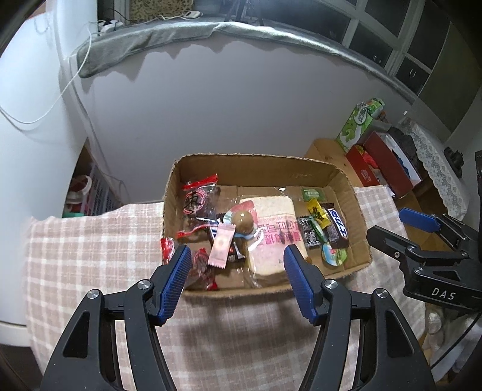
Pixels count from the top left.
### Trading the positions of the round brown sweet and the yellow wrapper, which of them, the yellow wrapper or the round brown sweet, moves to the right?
The round brown sweet

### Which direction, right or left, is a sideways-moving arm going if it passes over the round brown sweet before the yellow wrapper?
Right

